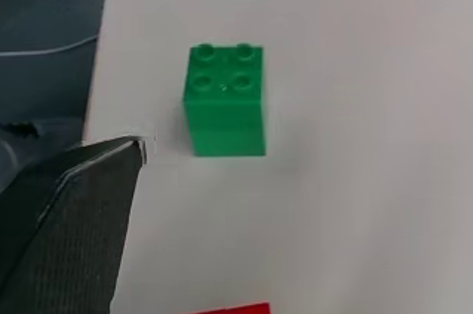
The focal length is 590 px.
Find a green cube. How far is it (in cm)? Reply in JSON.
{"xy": [223, 95], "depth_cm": 22.5}
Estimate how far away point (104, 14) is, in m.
0.313
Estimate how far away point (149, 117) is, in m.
0.268
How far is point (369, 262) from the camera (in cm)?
22.2
